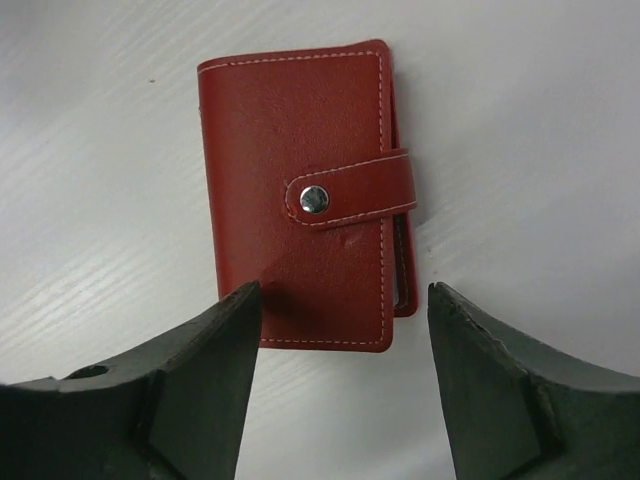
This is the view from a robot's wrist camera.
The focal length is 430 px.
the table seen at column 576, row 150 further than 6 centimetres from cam Yes.
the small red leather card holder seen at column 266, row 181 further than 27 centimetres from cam No.
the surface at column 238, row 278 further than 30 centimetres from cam No.
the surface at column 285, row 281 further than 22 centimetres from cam No.
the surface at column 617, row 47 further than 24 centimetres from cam No.
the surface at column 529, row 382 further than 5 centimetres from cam Yes.
